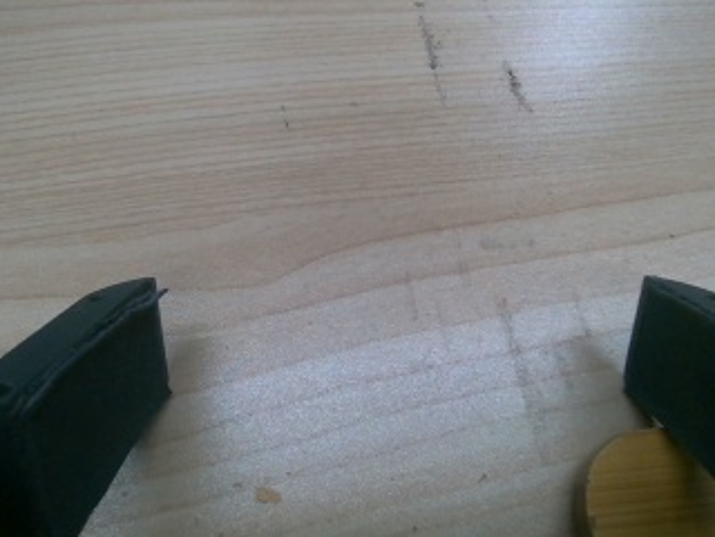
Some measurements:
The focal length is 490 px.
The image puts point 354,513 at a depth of 8.7 centimeters.
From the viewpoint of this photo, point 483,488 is 8.9 centimeters away.
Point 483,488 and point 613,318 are 4.6 centimeters apart.
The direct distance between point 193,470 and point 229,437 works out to 0.9 centimeters.
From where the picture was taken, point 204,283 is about 10.7 centimeters away.
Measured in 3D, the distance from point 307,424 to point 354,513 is 1.8 centimeters.
